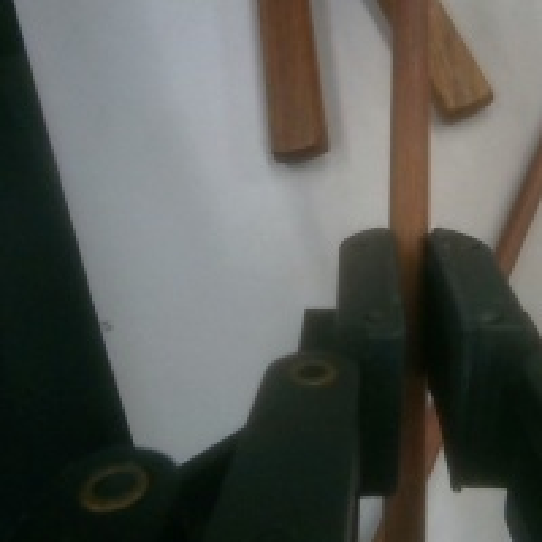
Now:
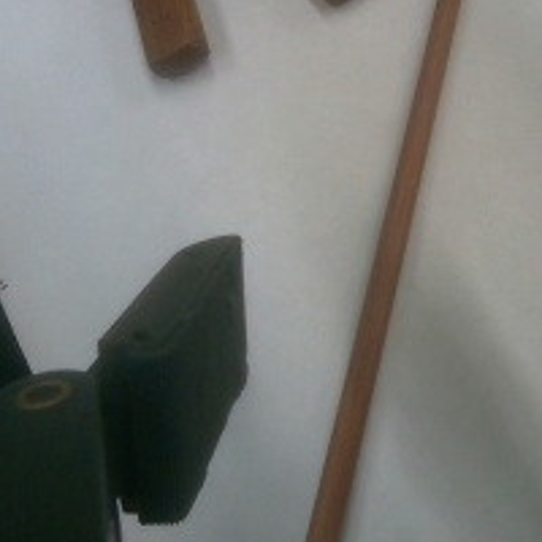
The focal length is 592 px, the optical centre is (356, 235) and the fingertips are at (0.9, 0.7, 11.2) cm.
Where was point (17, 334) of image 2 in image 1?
[116, 376]
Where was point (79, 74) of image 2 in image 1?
[202, 141]
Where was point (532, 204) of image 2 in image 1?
out of view
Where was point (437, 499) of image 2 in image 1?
out of view
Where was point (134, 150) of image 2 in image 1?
[243, 223]
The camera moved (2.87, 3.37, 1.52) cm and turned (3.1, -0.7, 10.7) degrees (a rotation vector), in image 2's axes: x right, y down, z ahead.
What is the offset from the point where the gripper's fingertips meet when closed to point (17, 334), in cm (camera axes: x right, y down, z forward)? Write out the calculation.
Match in image 1: (116, 376)
Lens distortion: small
Corrected for the turn = (116, 376) rotated by (-3.1, 0.7, -10.7) degrees = (154, 452)
Shift in x = 154 - 17 = 137 px
Pixels from centre = 154 - 356 = -202 px
Depth = (focal length × move right - pixels from centre × move ahead) / shift = (592 × 2.87 - (-202) × 1.52) / 137 = (1699.04 - (-307.04)) / 137 = 2006.08 / 137 = 14.6 cm
Right of the camera = (x - centre x) × depth / focal length = (17 - 356) × 14.6 / 592 = -8.4 cm
Down from the camera = (y - centre y) × depth / focal length = (334 - 235) × 14.6 / 592 = 2.4 cm
From the fingertips = (right, down, depth) - fingertips = (-8.4, 2.4, 14.6) - (0.9, 0.7, 11.2) = (-9.3, 1.7, 3.4) cm
Between the fingers? no
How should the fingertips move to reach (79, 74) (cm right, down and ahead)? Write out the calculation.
Match in image 1: (202, 141)
Lens distortion: small
Corrected for the turn = (202, 141) rotated by (-3.1, 0.7, -10.7) degrees = (199, 203)
Shift in y = 203 - 74 = 129 px
Pixels from centre = 203 - 235 = -32 px
Depth = (focal length × move down - pixels from centre × move ahead) / shift = (592 × 3.37 - (-32) × 1.52) / 129 = (1995.04 - (-48.64)) / 129 = 2043.68 / 129 = 15.8 cm
Right of the camera = (x - centre x) × depth / focal length = (79 - 356) × 15.8 / 592 = -7.4 cm
Down from the camera = (y - centre y) × depth / focal length = (74 - 235) × 15.8 / 592 = -4.3 cm
From the fingertips = (right, down, depth) - fingertips = (-7.4, -4.3, 15.8) - (0.9, 0.7, 11.2) = (-8.3, -5.0, 4.6) cm
Between the fingers? no
